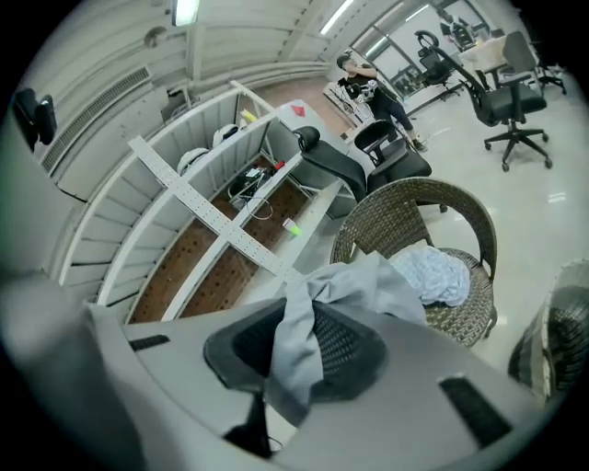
**what is distance of the spot at <343, 197> to the camera**
about 141 cm

**For this image, is the camera closer to the spot at <222, 141> or not, when compared with the spot at <355, 124>?**
yes

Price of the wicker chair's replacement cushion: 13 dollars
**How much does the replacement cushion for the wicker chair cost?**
13 dollars

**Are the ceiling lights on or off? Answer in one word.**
On

**Distance from camera to the spot at <283, 182> minus distance to the chair at <394, 215>: what is it?**
about 121 cm

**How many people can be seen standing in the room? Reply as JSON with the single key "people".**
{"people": 1}

**The spot at <213, 180> is how far from the camera?**
about 102 cm

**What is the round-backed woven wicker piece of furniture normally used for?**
It is normally used for sitting on.

